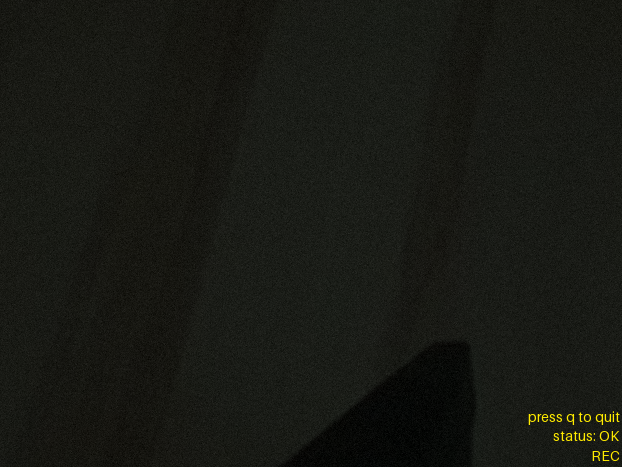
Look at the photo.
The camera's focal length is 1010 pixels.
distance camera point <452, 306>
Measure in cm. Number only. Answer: 20.8
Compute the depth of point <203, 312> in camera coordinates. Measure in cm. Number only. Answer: 20.3
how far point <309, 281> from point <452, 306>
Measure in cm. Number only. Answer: 3.0
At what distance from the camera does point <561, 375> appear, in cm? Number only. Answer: 20.7
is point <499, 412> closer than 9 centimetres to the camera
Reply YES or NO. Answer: NO.
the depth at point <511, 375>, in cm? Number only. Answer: 20.5
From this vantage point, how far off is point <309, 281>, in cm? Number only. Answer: 20.7
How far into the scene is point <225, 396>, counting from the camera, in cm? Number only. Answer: 19.9
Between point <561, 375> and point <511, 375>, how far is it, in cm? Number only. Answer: 1.1
